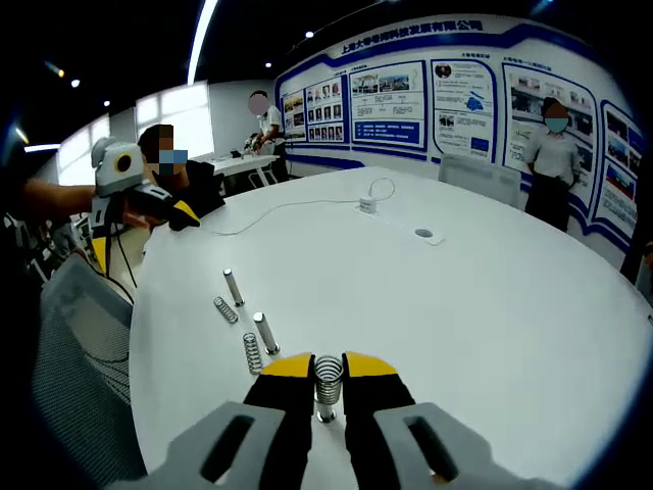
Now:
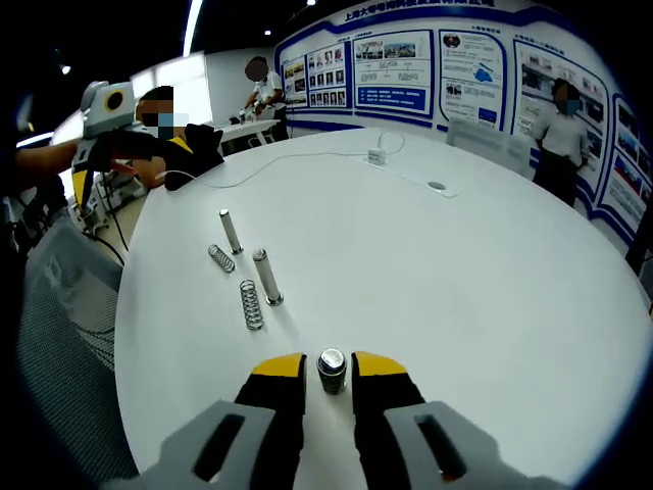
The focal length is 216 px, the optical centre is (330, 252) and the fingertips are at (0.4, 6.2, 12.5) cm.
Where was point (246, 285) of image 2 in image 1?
[248, 337]
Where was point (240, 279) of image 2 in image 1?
[243, 330]
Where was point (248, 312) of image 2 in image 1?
[250, 360]
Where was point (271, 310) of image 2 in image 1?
[270, 358]
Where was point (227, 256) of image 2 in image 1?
[230, 309]
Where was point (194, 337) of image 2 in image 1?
[204, 376]
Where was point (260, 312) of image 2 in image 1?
[260, 360]
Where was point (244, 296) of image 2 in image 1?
[247, 346]
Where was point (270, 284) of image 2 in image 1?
[269, 338]
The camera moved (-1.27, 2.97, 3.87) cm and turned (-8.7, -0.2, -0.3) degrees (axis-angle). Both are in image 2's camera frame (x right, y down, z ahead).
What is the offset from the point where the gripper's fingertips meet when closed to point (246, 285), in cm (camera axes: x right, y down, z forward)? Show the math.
In image 1: (248, 337)
Lens distortion: too large to triangulate
Estimated depth ≈ 19.8 cm
Right of the camera ≈ -8.2 cm
Down from the camera ≈ 3.2 cm
Offset = (right, down, depth) − fingertips = (-8.2, 3.2, 19.8) − (0.4, 6.2, 12.5) = (-8.6, -3.0, 7.3) cm
Would closing now pinch that exact spot? no
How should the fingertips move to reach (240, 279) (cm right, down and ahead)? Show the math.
In image 1: (243, 330)
Lens distortion: too large to triangulate
Estimated depth ≈ 21.9 cm
Right of the camera ≈ -9.8 cm
Down from the camera ≈ 2.9 cm
Offset = (right, down, depth) − fingertips = (-9.8, 2.9, 21.9) − (0.4, 6.2, 12.5) = (-10.2, -3.3, 9.4) cm
Would closing now pinch that exact spot? no
